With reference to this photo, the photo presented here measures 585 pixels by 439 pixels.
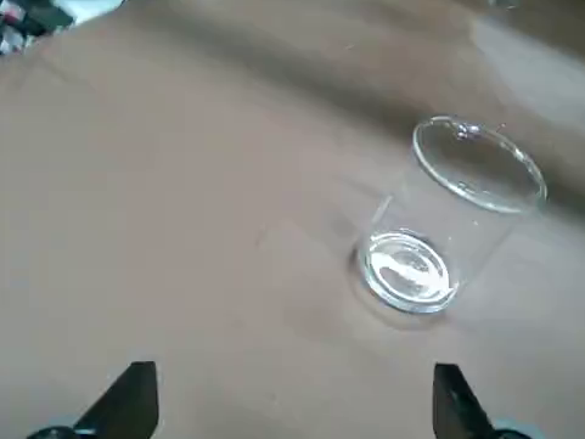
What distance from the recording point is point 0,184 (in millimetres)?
339

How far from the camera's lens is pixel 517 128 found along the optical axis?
0.623 metres

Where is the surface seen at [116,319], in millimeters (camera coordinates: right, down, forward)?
(-107, 61, 294)

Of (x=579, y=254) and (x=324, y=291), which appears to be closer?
(x=324, y=291)

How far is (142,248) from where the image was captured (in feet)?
1.094

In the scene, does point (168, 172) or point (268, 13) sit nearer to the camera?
point (168, 172)

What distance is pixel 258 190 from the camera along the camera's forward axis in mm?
405

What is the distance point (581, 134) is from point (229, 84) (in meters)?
0.524

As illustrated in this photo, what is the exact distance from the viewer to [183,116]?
0.444 metres

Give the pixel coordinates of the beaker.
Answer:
(448, 218)

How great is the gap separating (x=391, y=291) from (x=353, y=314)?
3.9cm

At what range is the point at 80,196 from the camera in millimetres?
350

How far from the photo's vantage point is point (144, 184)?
375 millimetres

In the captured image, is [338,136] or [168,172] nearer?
[168,172]

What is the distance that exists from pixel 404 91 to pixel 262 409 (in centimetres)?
45.6

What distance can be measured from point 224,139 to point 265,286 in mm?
163

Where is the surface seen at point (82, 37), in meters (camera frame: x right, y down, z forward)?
(-0.212, -0.185, 0.488)

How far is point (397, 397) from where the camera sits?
1.003ft
